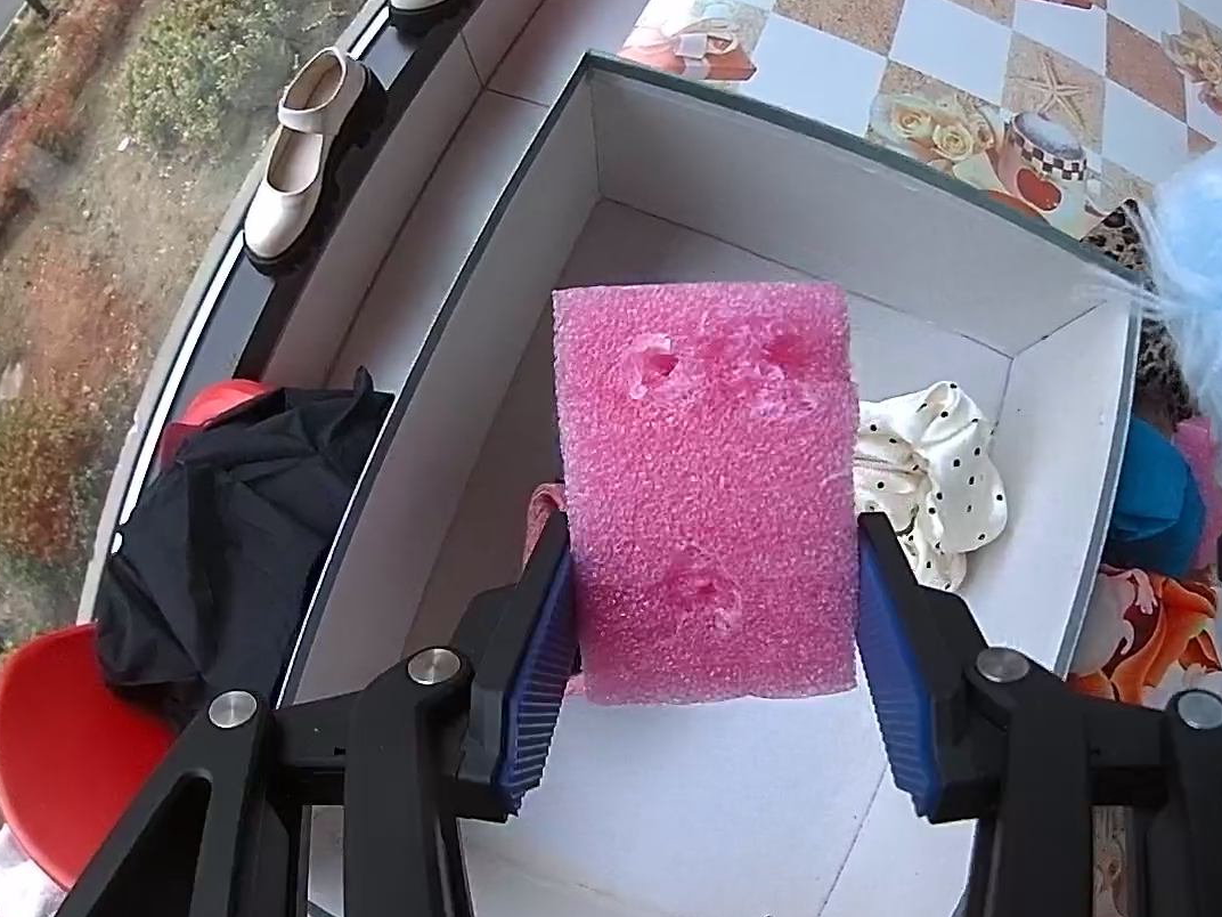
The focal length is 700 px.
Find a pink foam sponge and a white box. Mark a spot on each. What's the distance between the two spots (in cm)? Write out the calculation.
Pink foam sponge: pixel (705, 404), depth ≈ 10.5 cm
White box: pixel (723, 877), depth ≈ 22.6 cm
Difference across the image ≈ 20.3 cm
Depth difference = 22.6 − 10.5 = 12.1 cm
Distance = √(difference across the image² + depth difference²) = √(20.3² + 12.1²) = 23.6 cm
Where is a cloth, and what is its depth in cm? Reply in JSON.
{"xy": [210, 574], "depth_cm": 37.3}
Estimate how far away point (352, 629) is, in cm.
18.2
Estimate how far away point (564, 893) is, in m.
0.212
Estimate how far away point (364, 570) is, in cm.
17.9
